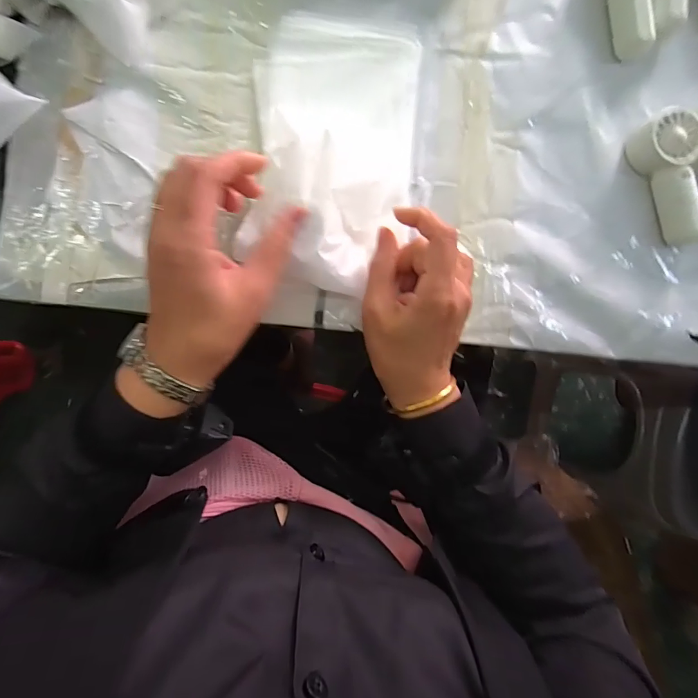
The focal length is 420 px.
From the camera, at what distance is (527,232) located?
361 mm

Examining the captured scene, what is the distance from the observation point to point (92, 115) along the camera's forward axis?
1.072 feet

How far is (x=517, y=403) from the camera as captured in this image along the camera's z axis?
3.481 feet

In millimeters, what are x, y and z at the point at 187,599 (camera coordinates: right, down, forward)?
(-77, 118, 214)

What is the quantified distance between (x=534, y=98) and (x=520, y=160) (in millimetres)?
57

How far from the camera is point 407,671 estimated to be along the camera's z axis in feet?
0.694

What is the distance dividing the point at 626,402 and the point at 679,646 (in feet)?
2.936

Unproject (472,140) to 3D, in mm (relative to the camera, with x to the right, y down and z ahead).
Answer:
(109, -184, 355)

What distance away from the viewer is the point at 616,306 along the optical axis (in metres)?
0.360

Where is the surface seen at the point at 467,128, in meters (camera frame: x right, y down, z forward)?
(0.105, -0.195, 0.355)

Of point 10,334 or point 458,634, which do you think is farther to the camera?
point 10,334

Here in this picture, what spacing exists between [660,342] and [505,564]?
0.769 ft

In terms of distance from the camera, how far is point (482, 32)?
1.145 feet

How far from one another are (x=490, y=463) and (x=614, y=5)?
40.7 centimetres

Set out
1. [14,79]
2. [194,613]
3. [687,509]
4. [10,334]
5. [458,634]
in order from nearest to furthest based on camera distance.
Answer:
[194,613] → [458,634] → [14,79] → [687,509] → [10,334]

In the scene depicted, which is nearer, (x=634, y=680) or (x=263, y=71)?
(x=634, y=680)

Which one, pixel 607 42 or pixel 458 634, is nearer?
pixel 458 634

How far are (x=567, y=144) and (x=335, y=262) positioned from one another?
235 mm

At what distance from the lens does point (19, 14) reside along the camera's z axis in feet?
1.059

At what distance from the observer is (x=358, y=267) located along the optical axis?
1.087ft

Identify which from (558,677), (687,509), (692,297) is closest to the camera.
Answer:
(558,677)

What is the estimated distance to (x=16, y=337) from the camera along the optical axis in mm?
1034

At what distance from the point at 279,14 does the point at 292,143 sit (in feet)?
0.435
